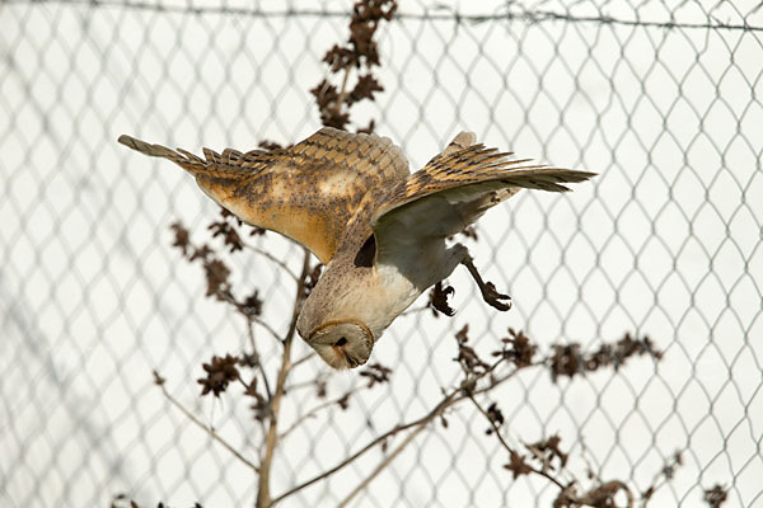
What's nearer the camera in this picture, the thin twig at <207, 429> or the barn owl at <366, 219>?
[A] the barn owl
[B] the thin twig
[A] the barn owl
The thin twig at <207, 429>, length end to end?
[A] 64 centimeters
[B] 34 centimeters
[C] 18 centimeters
[C] 18 centimeters
